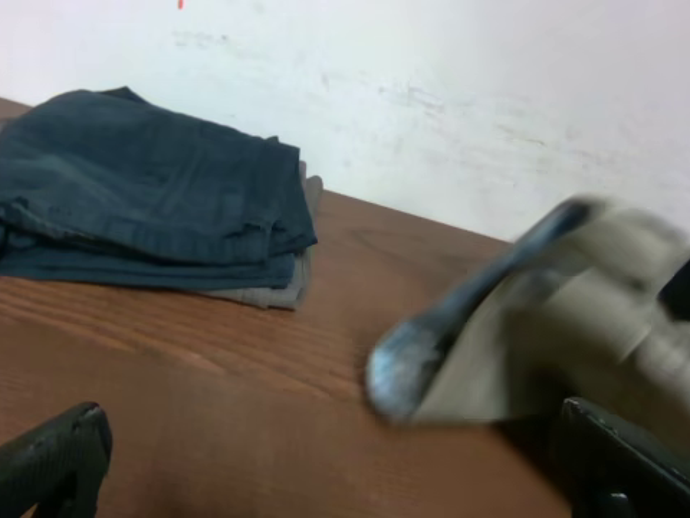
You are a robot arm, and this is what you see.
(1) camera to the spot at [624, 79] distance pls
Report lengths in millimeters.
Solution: 537mm
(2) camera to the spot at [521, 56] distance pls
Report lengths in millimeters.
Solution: 525mm
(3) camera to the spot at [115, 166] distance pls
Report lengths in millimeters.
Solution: 402mm
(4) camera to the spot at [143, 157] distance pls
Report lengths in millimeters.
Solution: 418mm
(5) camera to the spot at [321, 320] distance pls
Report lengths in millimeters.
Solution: 388mm
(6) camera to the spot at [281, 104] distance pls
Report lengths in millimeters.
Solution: 550mm
